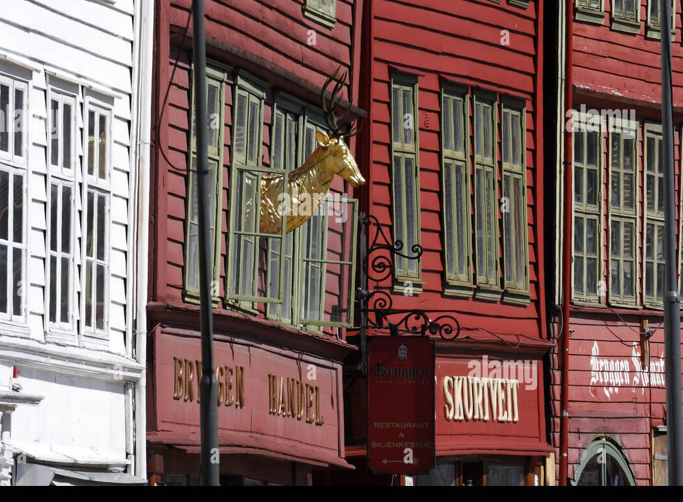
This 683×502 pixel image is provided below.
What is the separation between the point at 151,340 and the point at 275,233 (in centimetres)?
261

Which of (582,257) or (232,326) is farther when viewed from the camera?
(582,257)

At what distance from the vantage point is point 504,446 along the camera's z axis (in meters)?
25.3

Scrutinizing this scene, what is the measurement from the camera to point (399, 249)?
74.8 ft

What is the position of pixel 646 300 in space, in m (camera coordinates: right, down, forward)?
(4.77, 0.77, 27.89)

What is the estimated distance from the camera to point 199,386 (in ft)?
58.8

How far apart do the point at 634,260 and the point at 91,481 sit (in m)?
13.4

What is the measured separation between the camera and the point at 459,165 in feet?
82.0

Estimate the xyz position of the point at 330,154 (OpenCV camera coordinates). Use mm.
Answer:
(-123, -1115, 20586)

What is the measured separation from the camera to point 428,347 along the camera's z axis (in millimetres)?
22611

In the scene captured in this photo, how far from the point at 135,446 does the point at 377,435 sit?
17.7ft

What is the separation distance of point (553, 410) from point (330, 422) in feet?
17.1

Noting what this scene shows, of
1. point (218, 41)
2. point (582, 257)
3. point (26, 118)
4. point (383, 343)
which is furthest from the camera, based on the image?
point (582, 257)

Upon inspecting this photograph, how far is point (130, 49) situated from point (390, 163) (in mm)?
6560

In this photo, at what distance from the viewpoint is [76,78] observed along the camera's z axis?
17.1 m

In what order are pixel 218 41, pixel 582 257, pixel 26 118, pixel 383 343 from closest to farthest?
pixel 26 118 < pixel 218 41 < pixel 383 343 < pixel 582 257

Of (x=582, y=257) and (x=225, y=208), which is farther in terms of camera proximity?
(x=582, y=257)

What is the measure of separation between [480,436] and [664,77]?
272 inches

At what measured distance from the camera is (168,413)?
1815 centimetres

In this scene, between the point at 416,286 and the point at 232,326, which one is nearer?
the point at 232,326

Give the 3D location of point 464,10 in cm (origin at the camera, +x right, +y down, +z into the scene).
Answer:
(176, -345, 2549)

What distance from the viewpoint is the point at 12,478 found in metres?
15.3

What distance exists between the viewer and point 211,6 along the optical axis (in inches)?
770
